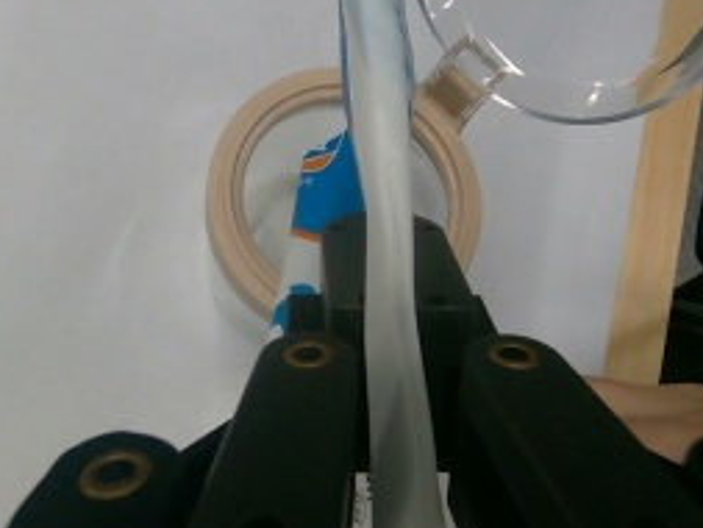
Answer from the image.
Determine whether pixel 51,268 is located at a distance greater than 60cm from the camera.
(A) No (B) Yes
(A)
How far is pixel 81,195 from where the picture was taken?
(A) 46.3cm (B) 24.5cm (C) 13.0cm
(B)
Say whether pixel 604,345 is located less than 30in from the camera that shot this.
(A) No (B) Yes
(B)
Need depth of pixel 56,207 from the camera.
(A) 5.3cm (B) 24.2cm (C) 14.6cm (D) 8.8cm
(B)
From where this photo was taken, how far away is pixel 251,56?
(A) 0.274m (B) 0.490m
(A)
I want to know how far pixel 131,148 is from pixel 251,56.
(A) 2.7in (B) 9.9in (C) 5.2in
(A)
